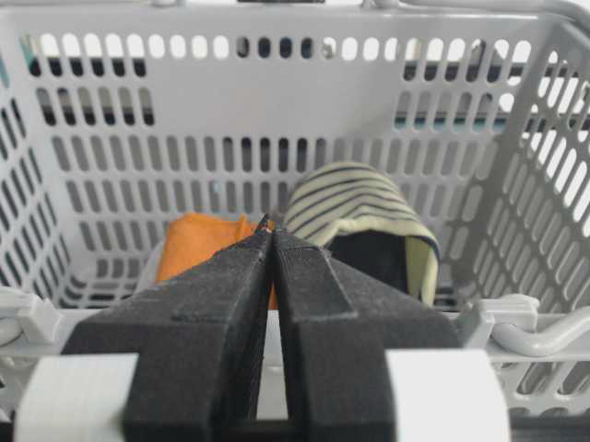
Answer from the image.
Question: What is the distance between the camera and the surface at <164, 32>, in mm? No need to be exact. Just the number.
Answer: 364

